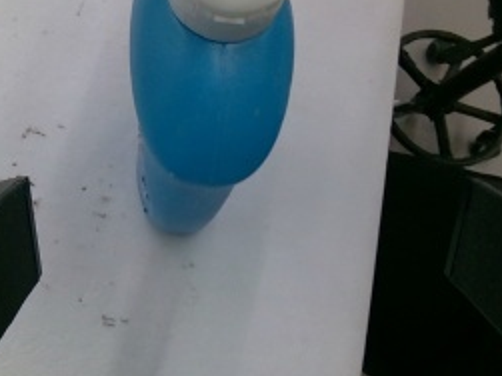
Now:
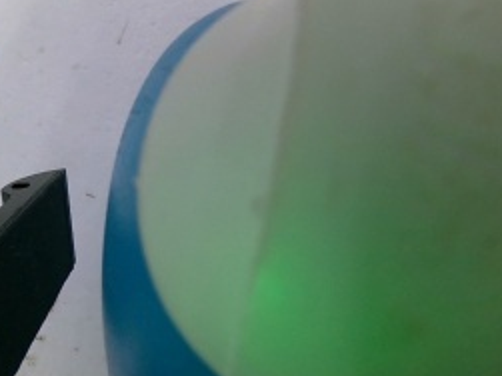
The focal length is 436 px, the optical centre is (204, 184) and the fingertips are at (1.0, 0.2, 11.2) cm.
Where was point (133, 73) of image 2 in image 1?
[91, 36]
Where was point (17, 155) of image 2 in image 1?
out of view
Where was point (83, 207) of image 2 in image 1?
[55, 136]
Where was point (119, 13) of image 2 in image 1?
out of view
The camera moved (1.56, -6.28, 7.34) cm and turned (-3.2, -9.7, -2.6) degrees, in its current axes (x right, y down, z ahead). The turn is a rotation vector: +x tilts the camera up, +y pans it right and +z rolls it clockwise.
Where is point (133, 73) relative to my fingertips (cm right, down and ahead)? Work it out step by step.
Match in image 1: (91, 36)
Lens distortion: small
With the camera's turn undone = (91, 36) rotated by (3.2, 9.7, 2.6) degrees = (173, 9)
Disparity in y = 9 − 73 = -64 px
Pixels from centre = 9 − 184 = -175 px
Depth = (focal length × move down − pixels from centre × move ahead) ÷ disparity = (436 × (-6.28) − (-175) × 7.34) ÷ (-64) = (-2738.08 − (-1284.5)) ÷ (-64) = -1453.58 ÷ (-64) = 22.7 cm
Right of the camera = (x − centre x) × depth ÷ focal length = (133 − 204) × 22.7 ÷ 436 = -3.7 cm
Down from the camera = (y − centre y) × depth ÷ focal length = (73 − 184) × 22.7 ÷ 436 = -5.8 cm
Offset = (right, down, depth) − fingertips = (-3.7, -5.8, 22.7) − (1.0, 0.2, 11.2) = (-4.7, -6.0, 11.5) cm
Between the fingers? no
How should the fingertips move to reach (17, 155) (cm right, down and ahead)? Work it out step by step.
Match in image 1: out of view, so can't triangulate
Estimated depth ≈ 22.8 cm
Right of the camera = (x − centre x) × depth ÷ focal length = (17 − 204) × 22.8 ÷ 436 = -9.8 cm
Down from the camera = (y − centre y) × depth ÷ focal length = (155 − 184) × 22.8 ÷ 436 = -1.5 cm
Offset = (right, down, depth) − fingertips = (-9.8, -1.5, 22.8) − (1.0, 0.2, 11.2) = (-10.8, -1.7, 11.6) cm
Between the fingers? no
